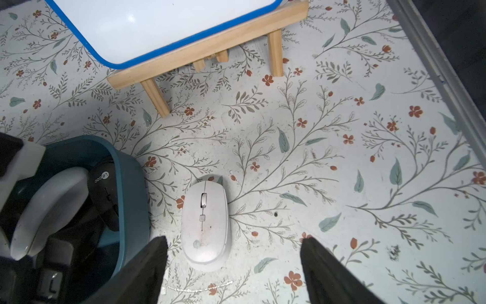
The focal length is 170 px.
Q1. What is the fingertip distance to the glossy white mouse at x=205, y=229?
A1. 114 millimetres

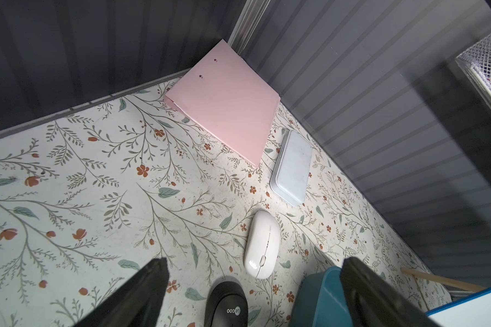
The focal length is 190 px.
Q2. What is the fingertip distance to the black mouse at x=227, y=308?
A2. 208 millimetres

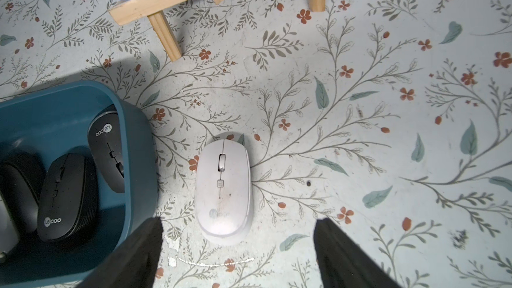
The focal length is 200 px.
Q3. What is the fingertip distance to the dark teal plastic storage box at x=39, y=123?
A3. 299 millimetres

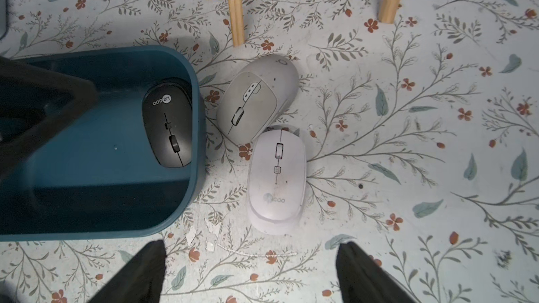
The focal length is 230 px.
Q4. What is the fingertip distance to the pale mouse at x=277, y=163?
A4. 136 millimetres

